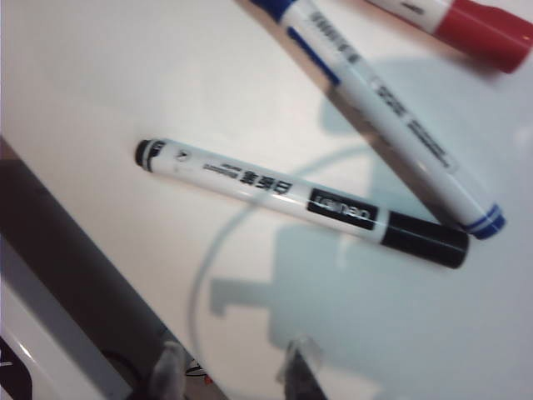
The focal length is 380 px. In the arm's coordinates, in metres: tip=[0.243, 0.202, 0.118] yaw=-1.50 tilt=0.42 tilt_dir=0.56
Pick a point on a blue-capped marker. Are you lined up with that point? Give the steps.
Blue-capped marker: pixel (351, 74)
Going straight down, the gripper lands at: (291, 248)
Error right in the picture ≈ 0.022 m
Error up in the picture ≈ 0.075 m
Picture right, in the arm's axes = (cos(yaw), sin(yaw)) = (cos(-1.50), sin(-1.50)) = (0.071, -0.997)
Picture up, in the arm's axes = (-sin(yaw), cos(yaw)) = (0.997, 0.071)
Move = error right × picture right + error up × picture up = 0.022 × (0.071, -0.997) + 0.075 × (0.997, 0.071) = (0.076, -0.017) m
Target = tip + move = (0.243, 0.202) + (0.076, -0.017) = (0.319, 0.185) m
Length of the move = √(0.076² + (-0.017)²) = 0.078 m
Lined up (within 0.02 m)? 0.078 ≥ 0.02, so no
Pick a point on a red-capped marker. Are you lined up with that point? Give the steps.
Red-capped marker: pixel (489, 33)
Going straight down, the gripper lands at: (291, 248)
Error right in the picture ≈ 0.067 m
Error up in the picture ≈ 0.087 m
Picture right, in the arm's axes = (cos(yaw), sin(yaw)) = (cos(-1.50), sin(-1.50)) = (0.071, -0.997)
Picture up, in the arm's axes = (-sin(yaw), cos(yaw)) = (0.997, 0.071)
Move = error right × picture right + error up × picture up = 0.067 × (0.071, -0.997) + 0.087 × (0.997, 0.071) = (0.091, -0.061) m
Target = tip + move = (0.243, 0.202) + (0.091, -0.061) = (0.334, 0.141) m
Length of the move = √(0.091² + (-0.061)²) = 0.110 m
Lined up (within 0.02 m)? 0.110 ≥ 0.02, so no
